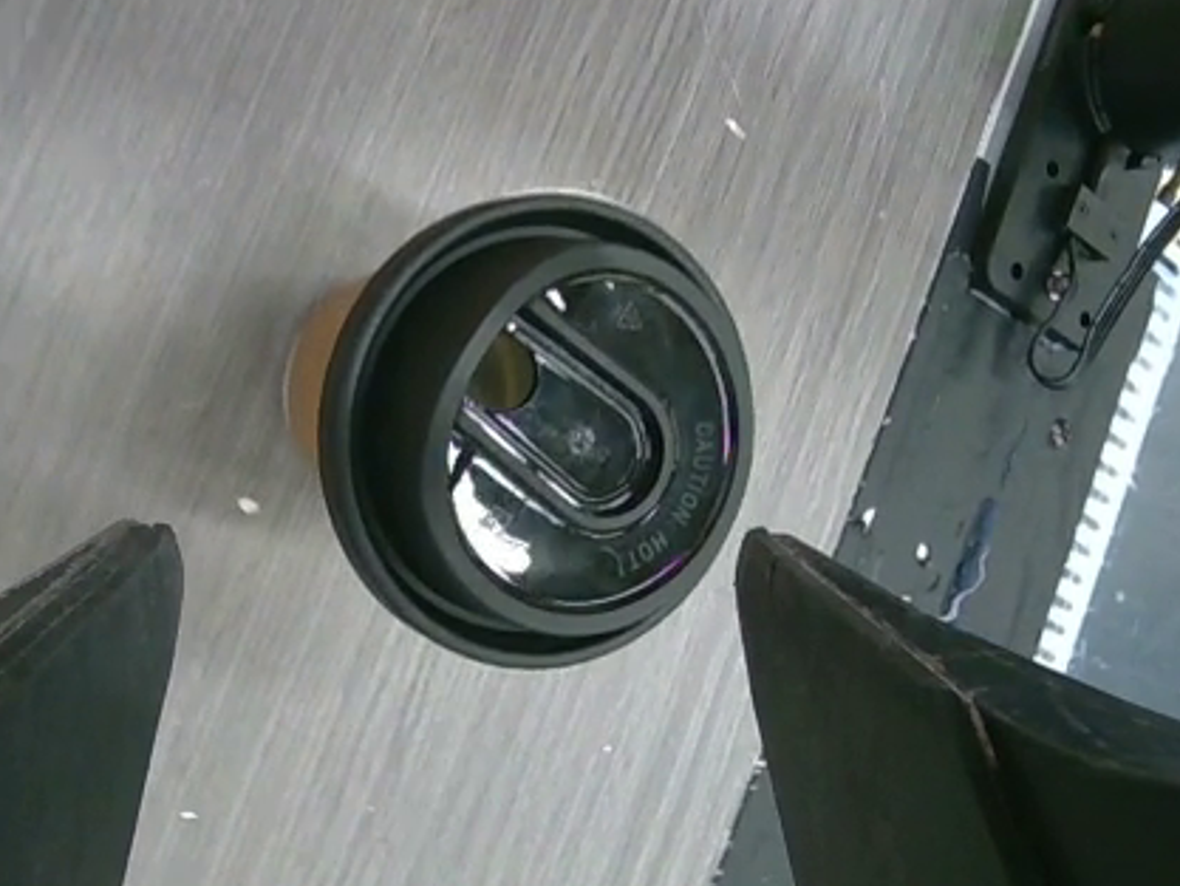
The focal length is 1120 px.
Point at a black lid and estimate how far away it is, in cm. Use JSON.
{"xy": [539, 380], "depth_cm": 19.7}
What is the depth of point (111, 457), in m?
0.270
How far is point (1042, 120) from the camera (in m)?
0.386
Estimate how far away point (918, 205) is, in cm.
37.6
